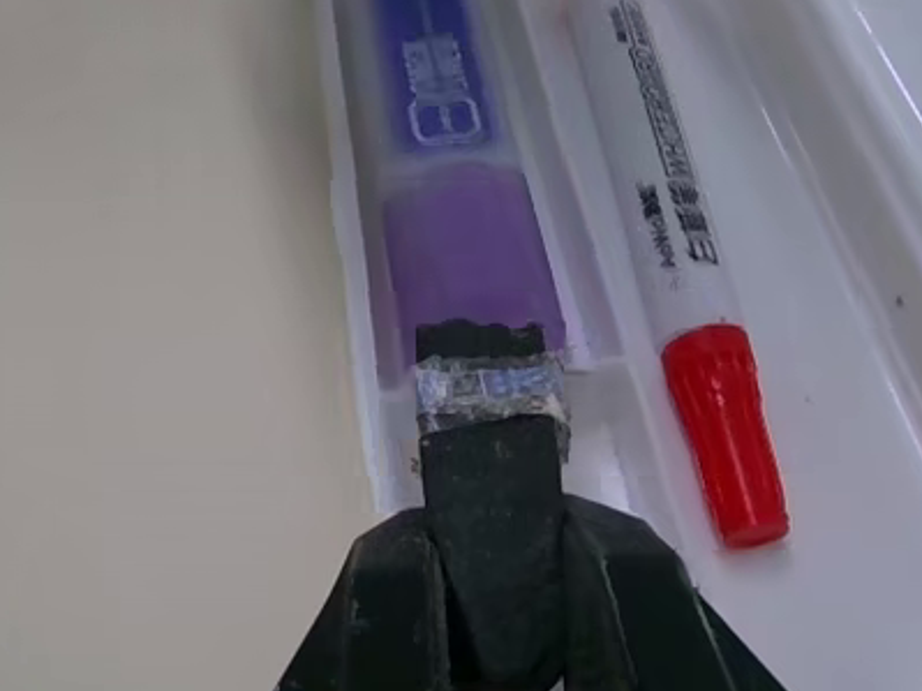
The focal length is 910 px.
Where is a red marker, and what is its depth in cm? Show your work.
Position in the image: (696, 322)
Edge pixels: (634, 256), (714, 233)
Size in pixels = √((714 - 634)² + (256 - 233)²) = 83 px
Actual size ≈ 1.4 cm
Depth = focal length · actual size / size in pixels = 910 · 1.4 / 83 = 15.3 cm
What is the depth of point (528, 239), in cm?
14.8
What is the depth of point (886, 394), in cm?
14.7
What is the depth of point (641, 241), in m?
0.156
